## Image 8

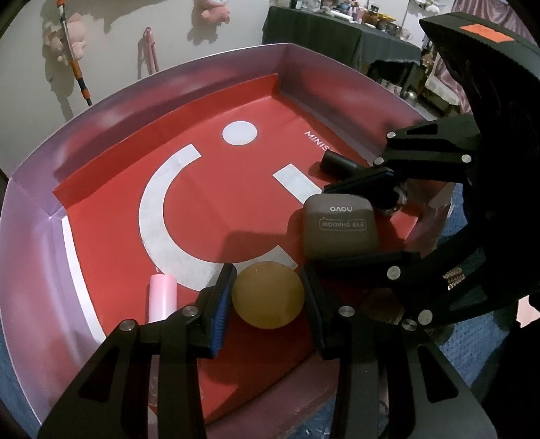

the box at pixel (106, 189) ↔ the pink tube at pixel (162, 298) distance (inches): 4.6
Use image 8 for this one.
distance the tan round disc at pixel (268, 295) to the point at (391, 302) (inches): 2.8
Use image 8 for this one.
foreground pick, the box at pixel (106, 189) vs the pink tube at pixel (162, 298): pink tube
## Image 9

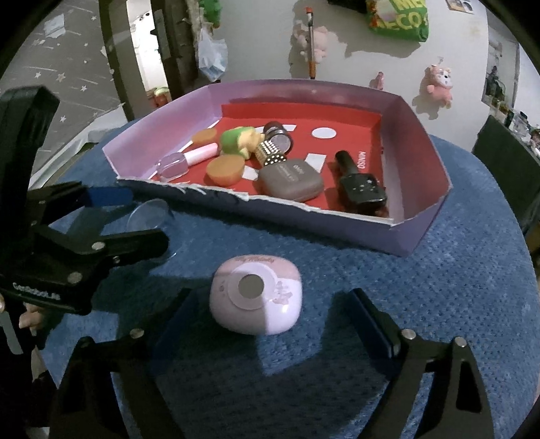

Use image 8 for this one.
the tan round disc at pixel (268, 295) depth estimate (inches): 4.1
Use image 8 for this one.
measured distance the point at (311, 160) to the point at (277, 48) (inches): 5.4
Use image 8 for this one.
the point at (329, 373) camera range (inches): 3.5
